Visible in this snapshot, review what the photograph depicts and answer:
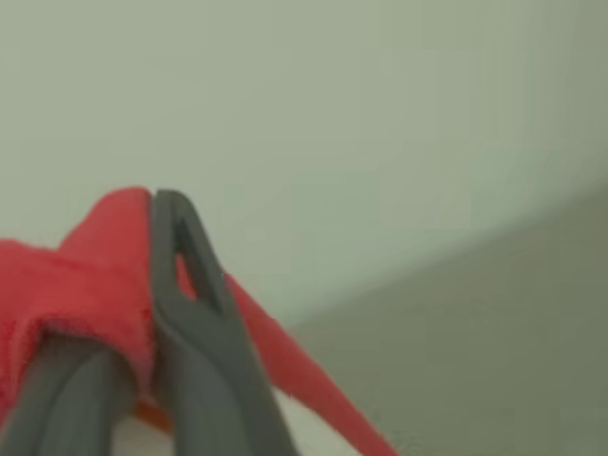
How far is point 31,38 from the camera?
406 millimetres

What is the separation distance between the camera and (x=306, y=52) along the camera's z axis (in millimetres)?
518

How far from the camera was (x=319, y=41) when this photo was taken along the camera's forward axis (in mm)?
521

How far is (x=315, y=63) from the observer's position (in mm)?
527

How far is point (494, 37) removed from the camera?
60.4 cm

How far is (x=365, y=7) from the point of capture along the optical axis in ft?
1.74
